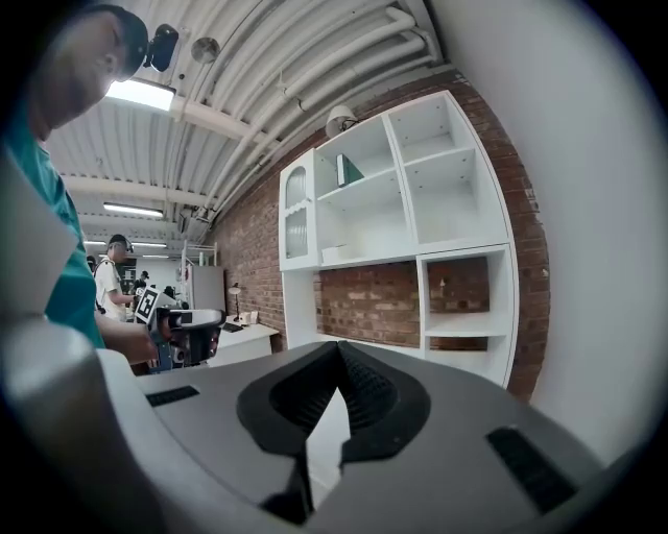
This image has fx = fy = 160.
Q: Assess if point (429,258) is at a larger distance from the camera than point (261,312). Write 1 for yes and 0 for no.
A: 0
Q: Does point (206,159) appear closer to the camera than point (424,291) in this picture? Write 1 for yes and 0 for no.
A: 0
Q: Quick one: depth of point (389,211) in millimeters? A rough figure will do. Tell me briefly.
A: About 758 mm.
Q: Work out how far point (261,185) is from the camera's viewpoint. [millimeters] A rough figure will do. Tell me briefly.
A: It's 1785 mm away.
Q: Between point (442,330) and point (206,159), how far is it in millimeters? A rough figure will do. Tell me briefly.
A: About 3084 mm, straight-line.
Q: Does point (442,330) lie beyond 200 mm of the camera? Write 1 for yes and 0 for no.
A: 1
